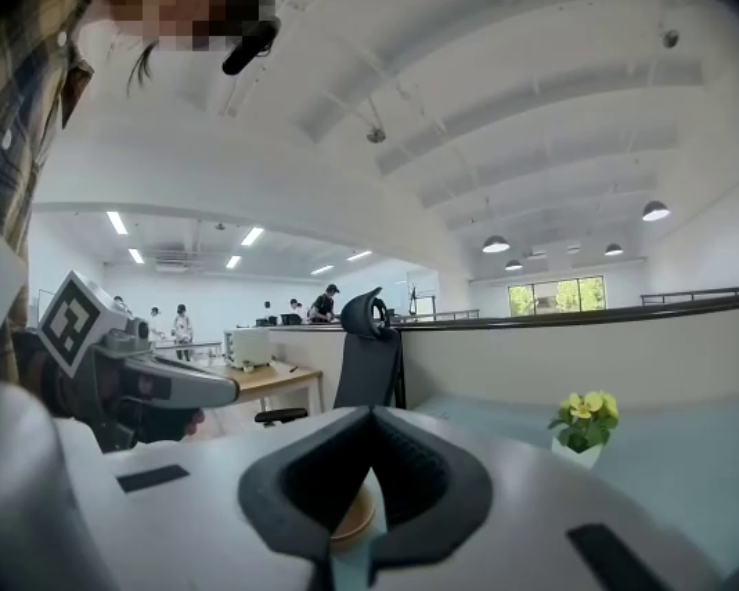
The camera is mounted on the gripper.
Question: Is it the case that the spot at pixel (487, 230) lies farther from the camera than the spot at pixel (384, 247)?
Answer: Yes.

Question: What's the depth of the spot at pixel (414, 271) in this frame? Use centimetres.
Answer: Approximately 550 cm.

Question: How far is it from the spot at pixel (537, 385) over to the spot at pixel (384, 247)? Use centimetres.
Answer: Approximately 347 cm.

